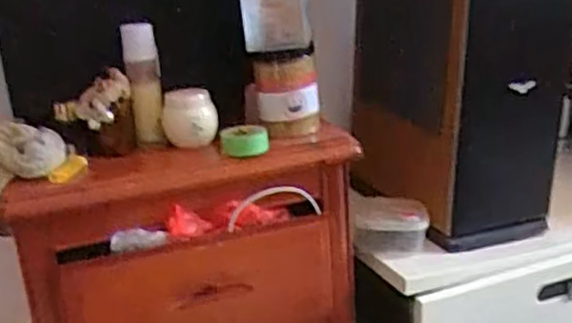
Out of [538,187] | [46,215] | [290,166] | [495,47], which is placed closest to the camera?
[46,215]

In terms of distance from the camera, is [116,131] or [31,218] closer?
[31,218]

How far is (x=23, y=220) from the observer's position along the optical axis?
823 millimetres

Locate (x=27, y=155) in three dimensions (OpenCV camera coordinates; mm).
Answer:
(-312, -8, 847)

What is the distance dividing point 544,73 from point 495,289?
1.658ft

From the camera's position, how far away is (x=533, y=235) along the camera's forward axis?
1.112 metres

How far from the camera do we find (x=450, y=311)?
3.309ft

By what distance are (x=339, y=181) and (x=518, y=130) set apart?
0.724m

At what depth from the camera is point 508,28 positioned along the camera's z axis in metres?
1.188

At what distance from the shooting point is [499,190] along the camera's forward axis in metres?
1.667

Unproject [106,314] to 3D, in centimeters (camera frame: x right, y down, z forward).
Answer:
(-22.1, 18.8, 86.5)

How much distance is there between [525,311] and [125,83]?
2.218 ft

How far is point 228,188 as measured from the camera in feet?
2.917

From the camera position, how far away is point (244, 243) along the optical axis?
89.5cm

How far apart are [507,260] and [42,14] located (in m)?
0.755

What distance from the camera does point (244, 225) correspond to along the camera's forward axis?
893mm

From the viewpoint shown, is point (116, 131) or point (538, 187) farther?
point (538, 187)

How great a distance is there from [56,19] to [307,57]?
1.145 ft

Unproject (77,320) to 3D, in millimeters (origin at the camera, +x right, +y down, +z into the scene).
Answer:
(-257, 196, 866)

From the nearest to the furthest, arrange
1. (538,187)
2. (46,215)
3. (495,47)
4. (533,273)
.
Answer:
1. (46,215)
2. (533,273)
3. (495,47)
4. (538,187)

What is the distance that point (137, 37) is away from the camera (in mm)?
922

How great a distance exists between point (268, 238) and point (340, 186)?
0.122 m

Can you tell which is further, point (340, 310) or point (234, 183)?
point (340, 310)
